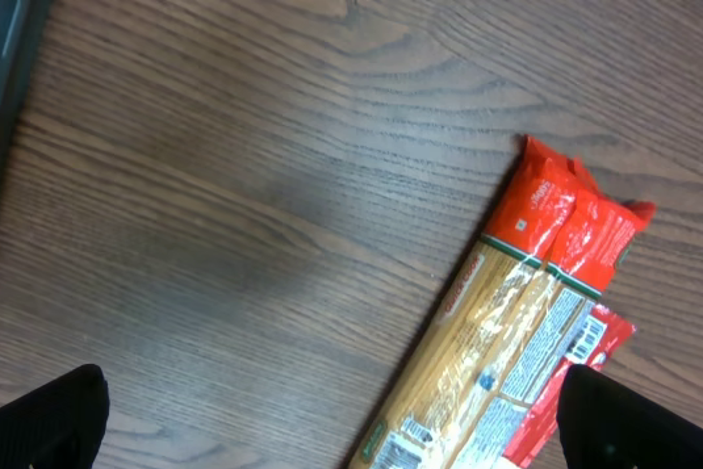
> How far off is the small red packet at <606, 333> from whoever took this picture? Report lengths in centimeters. Leave out the unit.
29.0
> hmm, the small red packet at <606, 333>... left of my hand or right?
right
